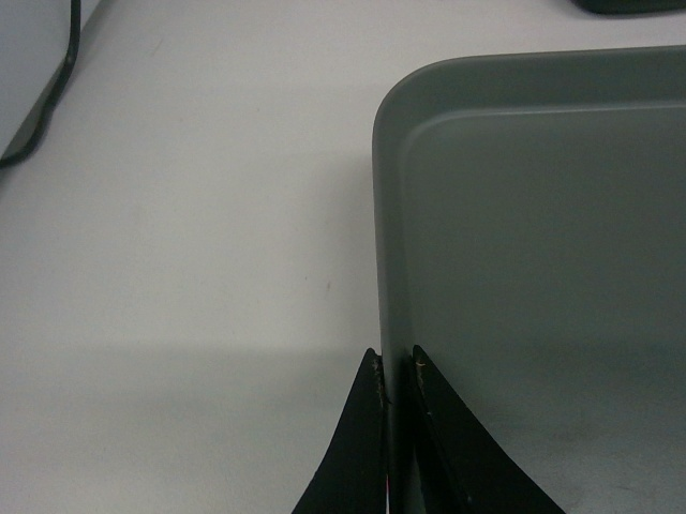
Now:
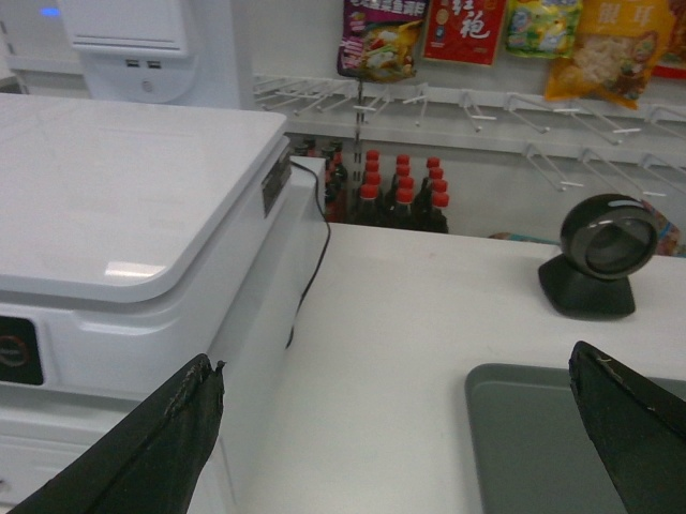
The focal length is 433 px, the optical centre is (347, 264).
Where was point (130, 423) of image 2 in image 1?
on the gripper
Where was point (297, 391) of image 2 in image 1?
[65, 238]
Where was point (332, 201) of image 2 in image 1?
out of view
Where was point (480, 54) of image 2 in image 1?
out of view
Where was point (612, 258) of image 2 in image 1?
out of view
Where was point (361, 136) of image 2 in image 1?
out of view
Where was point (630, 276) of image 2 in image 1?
out of view
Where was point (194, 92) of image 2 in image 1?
out of view
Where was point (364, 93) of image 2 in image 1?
out of view
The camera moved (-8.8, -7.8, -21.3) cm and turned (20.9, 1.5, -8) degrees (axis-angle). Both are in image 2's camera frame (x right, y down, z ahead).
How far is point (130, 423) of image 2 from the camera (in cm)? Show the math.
Same point in image 1: it moves with the camera, so can't triangulate
Depth by eye ≈ 7.5 cm
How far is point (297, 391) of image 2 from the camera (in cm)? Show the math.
Same point in image 1: (65, 238)
Lens distortion: small
Without the rotation = (65, 238) rotated by (-20.9, -1.5, 8) degrees = (35, 358)
Disparity in x = 35 − 297 = -262 px
Pixels from centre = 35 − 347 = -312 px
Depth = (focal length × move right − pixels from centre × move ahead) ÷ disparity = (433 × (-8.8) − (-312) × (-21.3)) ÷ (-262) = (-3810.4 − 6645.6) ÷ (-262) = -10456 ÷ (-262) = 39.9 cm
